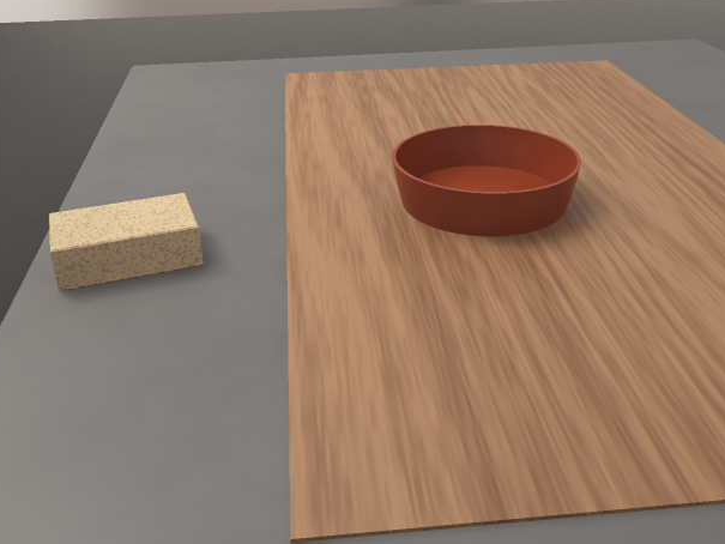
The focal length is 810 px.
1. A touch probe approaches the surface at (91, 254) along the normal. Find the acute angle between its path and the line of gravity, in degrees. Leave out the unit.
90
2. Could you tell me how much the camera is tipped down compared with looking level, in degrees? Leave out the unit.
30
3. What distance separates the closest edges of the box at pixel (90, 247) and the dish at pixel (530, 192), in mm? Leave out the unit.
114
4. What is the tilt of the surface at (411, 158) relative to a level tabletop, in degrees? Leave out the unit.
79
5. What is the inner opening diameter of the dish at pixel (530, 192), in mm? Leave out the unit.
103
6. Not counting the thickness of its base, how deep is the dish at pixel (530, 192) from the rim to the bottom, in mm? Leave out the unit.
25
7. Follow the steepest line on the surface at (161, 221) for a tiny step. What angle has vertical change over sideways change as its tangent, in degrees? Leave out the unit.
0
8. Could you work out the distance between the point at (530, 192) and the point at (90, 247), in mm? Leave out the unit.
221
